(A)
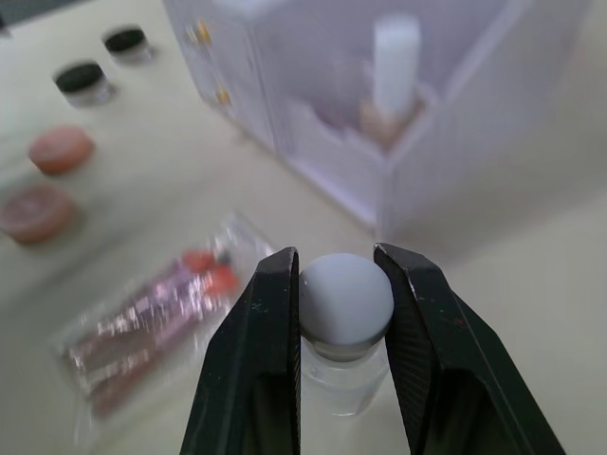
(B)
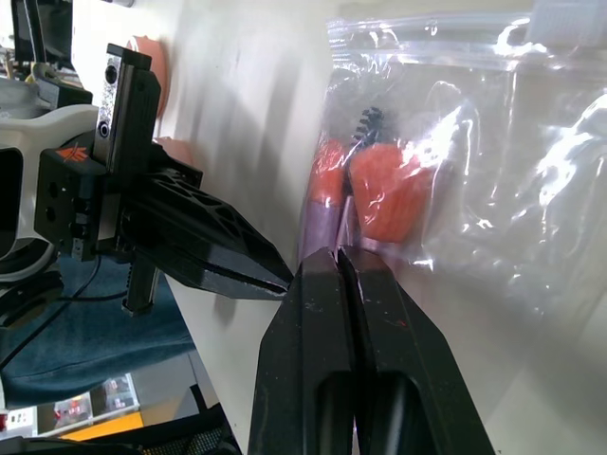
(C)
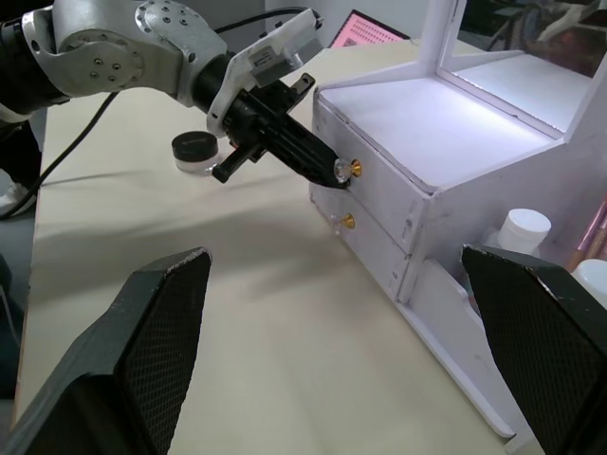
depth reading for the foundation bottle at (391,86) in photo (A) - 19.8 cm
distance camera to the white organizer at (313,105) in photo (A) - 27.0 cm
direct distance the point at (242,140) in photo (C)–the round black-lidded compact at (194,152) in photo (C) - 16.0 cm
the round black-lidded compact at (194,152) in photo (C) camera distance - 41.7 cm
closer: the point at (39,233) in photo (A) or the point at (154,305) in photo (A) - the point at (154,305) in photo (A)
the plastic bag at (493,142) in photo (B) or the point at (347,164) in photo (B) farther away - the point at (347,164) in photo (B)
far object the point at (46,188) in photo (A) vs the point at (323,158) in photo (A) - the point at (46,188) in photo (A)
